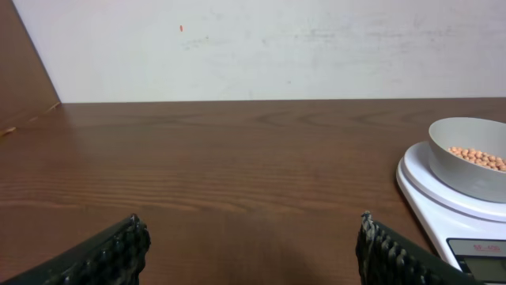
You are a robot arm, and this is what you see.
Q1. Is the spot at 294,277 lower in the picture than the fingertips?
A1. yep

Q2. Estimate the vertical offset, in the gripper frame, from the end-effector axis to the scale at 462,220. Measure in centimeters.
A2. 11.6cm down

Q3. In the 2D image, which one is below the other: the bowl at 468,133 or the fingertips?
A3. the fingertips

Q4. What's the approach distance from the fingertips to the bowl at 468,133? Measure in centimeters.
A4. 23.1cm

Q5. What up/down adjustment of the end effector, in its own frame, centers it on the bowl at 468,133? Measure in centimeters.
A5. 6.2cm down

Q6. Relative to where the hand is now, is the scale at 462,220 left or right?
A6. right

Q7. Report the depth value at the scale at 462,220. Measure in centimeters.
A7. 26.3cm

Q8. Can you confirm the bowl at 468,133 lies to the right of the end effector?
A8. yep

